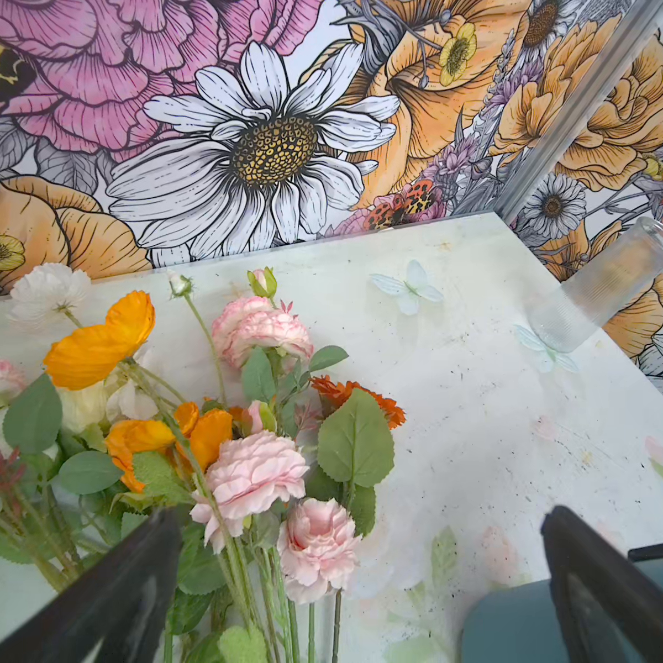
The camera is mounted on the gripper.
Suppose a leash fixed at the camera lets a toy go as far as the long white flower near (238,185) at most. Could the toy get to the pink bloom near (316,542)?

Yes.

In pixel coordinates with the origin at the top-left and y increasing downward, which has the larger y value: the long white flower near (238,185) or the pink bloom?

The pink bloom.

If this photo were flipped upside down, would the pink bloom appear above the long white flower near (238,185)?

Yes.

